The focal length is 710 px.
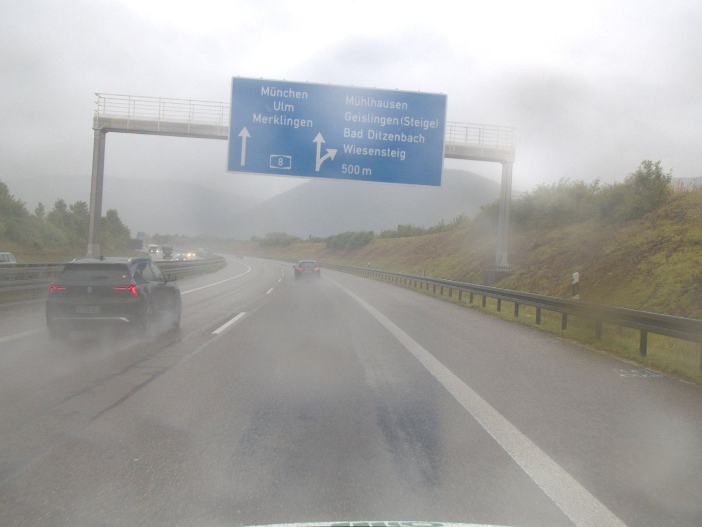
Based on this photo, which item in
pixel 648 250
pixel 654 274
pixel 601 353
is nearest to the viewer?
pixel 601 353

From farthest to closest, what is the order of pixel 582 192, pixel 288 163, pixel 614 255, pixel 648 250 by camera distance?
pixel 582 192 > pixel 288 163 > pixel 614 255 > pixel 648 250

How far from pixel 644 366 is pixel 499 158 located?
26529 mm

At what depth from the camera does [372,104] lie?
36.1 metres

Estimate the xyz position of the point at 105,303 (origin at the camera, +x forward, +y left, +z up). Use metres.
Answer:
(11.45, 3.96, -0.62)

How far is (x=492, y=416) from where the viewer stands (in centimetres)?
707

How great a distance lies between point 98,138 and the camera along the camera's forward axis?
116 feet

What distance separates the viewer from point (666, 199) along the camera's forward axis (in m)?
33.0

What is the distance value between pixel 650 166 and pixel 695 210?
19.7 feet

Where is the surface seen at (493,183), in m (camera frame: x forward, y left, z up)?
(36.13, -7.28, 3.90)

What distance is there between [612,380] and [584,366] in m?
1.26

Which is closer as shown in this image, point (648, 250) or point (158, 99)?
point (648, 250)

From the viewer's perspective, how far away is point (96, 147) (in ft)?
116

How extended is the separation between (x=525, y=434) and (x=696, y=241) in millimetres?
19786

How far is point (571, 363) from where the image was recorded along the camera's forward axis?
10.5m

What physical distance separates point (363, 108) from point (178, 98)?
919 centimetres

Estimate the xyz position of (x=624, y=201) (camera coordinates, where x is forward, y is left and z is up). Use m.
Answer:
(33.43, -12.94, 2.80)

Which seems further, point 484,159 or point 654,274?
point 484,159

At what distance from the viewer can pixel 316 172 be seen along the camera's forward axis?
35.9 metres

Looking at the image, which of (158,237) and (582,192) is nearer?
(158,237)

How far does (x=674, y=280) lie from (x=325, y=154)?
1943 cm

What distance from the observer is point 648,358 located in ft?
37.2

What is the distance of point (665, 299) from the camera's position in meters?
19.8
